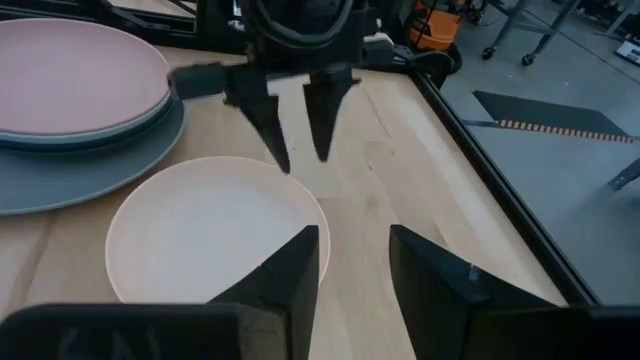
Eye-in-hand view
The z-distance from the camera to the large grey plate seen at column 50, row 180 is 10.8 in.
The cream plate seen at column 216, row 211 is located 8.5 in from the end effector's fingertips.
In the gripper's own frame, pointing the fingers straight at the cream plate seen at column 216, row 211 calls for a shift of 4.2 in to the left and 2.9 in down.
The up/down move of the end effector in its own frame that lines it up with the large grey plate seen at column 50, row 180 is 1.6 in down.
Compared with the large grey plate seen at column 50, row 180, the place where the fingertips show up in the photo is lower.
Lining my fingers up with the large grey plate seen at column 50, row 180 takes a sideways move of 9.5 in to the left.
